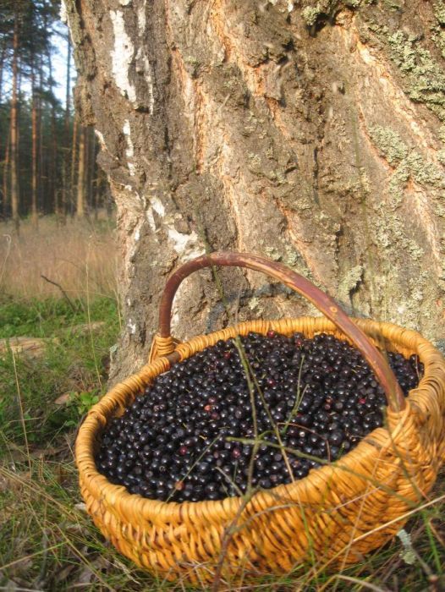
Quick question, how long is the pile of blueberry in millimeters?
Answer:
Best guess, 383 millimeters.
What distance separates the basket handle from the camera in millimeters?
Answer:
757 millimeters.
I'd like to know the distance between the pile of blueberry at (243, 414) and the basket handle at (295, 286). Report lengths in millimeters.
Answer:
Around 161 millimeters.
